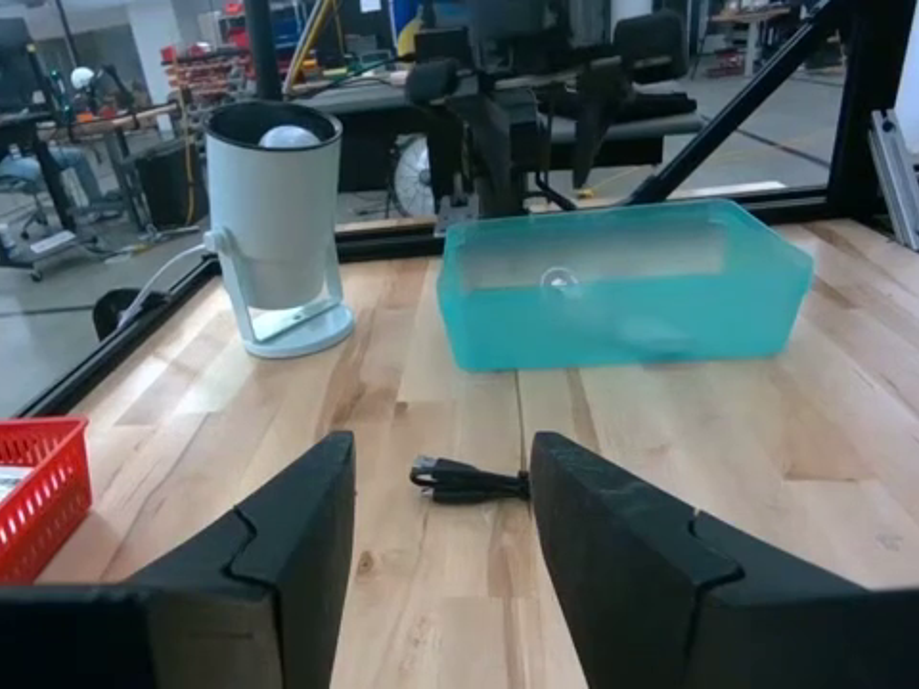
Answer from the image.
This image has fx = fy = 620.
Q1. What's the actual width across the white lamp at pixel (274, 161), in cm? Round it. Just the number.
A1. 13

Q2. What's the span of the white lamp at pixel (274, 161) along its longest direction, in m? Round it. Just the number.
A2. 0.26

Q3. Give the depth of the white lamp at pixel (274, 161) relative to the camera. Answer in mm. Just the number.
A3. 558

